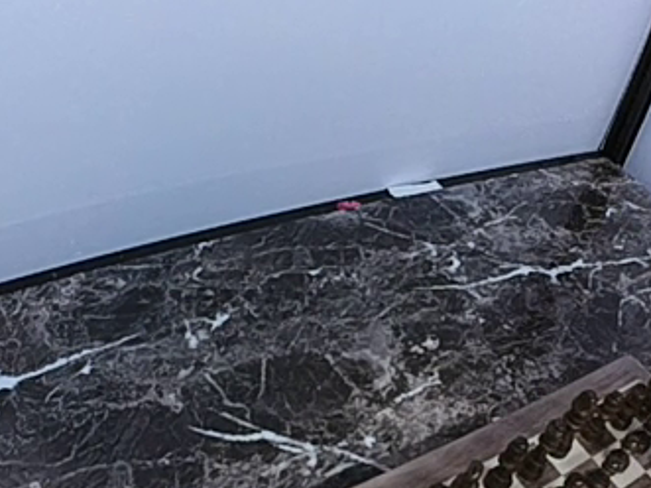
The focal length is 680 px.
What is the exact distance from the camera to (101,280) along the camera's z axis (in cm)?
49.6

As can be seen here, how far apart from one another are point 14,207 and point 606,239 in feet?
1.86

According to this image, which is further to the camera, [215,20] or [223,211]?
[223,211]

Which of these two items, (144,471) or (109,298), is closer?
(144,471)

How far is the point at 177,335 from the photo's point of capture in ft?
1.53

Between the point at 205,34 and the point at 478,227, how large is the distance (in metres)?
0.32

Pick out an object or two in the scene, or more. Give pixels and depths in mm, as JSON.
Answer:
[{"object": "table", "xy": [185, 368], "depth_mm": 442}]

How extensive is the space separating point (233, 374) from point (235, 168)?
0.20 metres

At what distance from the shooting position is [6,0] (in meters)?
0.38

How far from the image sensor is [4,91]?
416 millimetres

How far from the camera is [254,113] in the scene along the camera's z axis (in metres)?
0.55

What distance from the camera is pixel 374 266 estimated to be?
1.850ft

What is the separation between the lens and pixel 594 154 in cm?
89.2

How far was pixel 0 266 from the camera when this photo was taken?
49.1 centimetres

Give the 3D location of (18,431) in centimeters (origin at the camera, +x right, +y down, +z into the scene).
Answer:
(-19.1, 11.3, 37.8)

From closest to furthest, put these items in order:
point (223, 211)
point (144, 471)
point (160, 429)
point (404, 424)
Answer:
point (144, 471) → point (160, 429) → point (404, 424) → point (223, 211)

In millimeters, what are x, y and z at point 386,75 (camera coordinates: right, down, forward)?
(55, -154, 604)

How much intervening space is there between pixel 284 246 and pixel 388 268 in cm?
8.9
